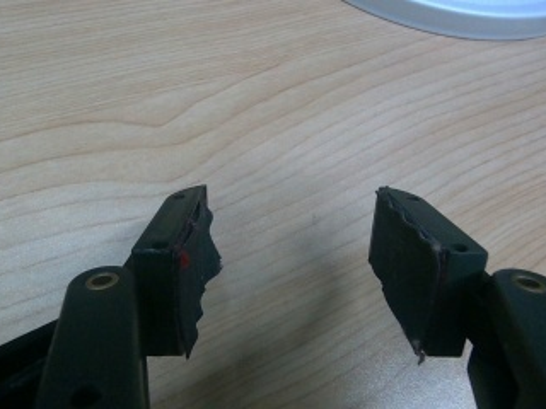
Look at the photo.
Of the spot at column 173, row 276 and the spot at column 205, row 57, the more distant from the viewpoint is the spot at column 205, row 57.
Comparing the spot at column 466, row 43 with the spot at column 478, row 350, the nearer to the camera is the spot at column 478, row 350.
The spot at column 343, row 379 sits 10.9 centimeters from the camera.
Seen from the camera, the spot at column 255, row 106 lies at a depth of 15.1 centimeters.
The camera sees the spot at column 273, row 179 at a depth of 13.7 centimeters.
The estimated distance from the spot at column 343, row 379 to the spot at column 273, row 179 is 7.0 centimeters.
A string stretched from the spot at column 173, row 276 to the spot at column 466, row 43 would measure 18.7 centimeters.
